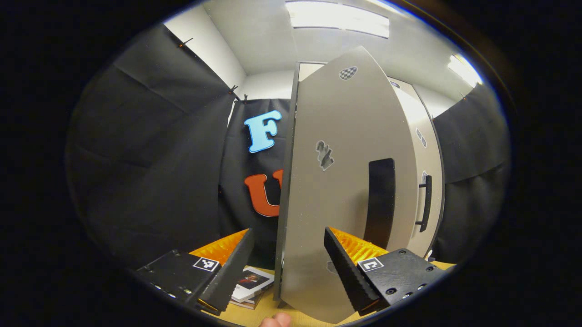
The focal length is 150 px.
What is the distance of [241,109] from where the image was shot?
100.1cm

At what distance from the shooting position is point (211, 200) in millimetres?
761

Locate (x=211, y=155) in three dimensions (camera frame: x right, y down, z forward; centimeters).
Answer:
(-48.9, -7.2, 76.9)

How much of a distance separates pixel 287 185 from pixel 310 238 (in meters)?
0.140

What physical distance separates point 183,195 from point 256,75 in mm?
1768

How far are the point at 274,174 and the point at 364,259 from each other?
0.860m

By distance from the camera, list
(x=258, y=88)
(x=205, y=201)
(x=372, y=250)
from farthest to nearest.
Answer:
(x=258, y=88) → (x=205, y=201) → (x=372, y=250)

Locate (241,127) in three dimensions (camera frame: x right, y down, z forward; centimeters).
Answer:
(-37.6, -31.7, 97.5)

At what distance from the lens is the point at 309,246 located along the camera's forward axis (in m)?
0.251

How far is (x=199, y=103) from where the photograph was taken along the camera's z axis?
614 mm

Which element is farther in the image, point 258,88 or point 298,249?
point 258,88

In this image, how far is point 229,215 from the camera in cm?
85.0

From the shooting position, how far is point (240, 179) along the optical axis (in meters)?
0.902

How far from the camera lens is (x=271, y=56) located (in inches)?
49.57

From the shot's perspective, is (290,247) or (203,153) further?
(203,153)

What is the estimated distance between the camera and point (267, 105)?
3.370 feet

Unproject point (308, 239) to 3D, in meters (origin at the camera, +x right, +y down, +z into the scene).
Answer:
(0.027, 0.165, 0.260)

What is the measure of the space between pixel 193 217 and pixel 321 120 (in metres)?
0.796

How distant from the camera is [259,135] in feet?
3.170

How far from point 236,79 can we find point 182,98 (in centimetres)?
115.8

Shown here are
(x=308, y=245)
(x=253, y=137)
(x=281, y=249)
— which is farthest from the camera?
(x=253, y=137)

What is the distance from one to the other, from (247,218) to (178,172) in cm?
54.1

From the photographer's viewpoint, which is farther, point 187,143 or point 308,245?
point 187,143
